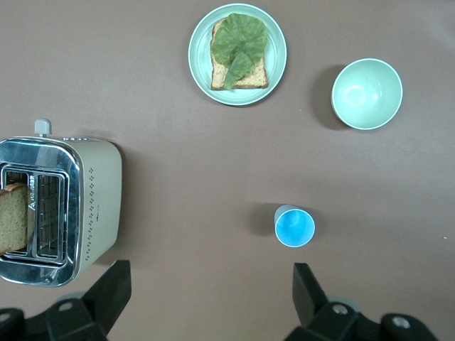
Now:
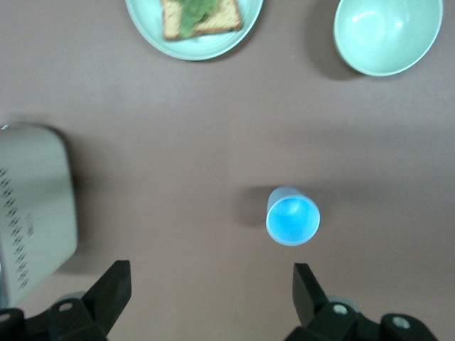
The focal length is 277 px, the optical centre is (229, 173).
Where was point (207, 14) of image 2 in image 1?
[245, 75]
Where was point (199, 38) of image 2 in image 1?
[235, 90]
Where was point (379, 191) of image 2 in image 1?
[359, 214]
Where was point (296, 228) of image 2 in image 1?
[296, 234]
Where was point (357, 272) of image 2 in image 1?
[341, 280]
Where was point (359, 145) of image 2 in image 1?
[345, 178]
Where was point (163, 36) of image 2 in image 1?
[211, 86]
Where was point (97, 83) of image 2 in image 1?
[154, 113]
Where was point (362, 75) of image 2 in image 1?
[350, 127]
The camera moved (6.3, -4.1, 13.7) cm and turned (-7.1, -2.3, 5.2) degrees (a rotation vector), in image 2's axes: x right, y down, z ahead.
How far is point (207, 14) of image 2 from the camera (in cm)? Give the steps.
Match in image 1: (245, 75)
Lens distortion: small
Corrected for the turn = (245, 75) rotated by (7.1, 2.3, -5.2) degrees = (246, 32)
Shift in x = 246 - 207 = 39 px
Pixels from centre = 246 - 229 = 17 px
Depth = (focal length * move right - pixels from centre * move ahead) / shift = (277 * 6.3 - 17 * 13.7) / 39 = (1745.1 - 232.9) / 39 = 1512.2 / 39 = 38.8 cm
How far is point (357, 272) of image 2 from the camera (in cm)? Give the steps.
Match in image 1: (341, 280)
Lens distortion: small
Corrected for the turn = (341, 280) rotated by (7.1, 2.3, -5.2) degrees = (357, 233)
Shift in y = 233 - 272 = -39 px
Pixels from centre = 233 - 173 = 60 px
Depth = (focal length * move down - pixels from centre * move ahead) / shift = (277 * (-4.1) - 60 * 13.7) / (-39) = (-1135.7 - 822) / (-39) = -1957.7 / (-39) = 50.2 cm
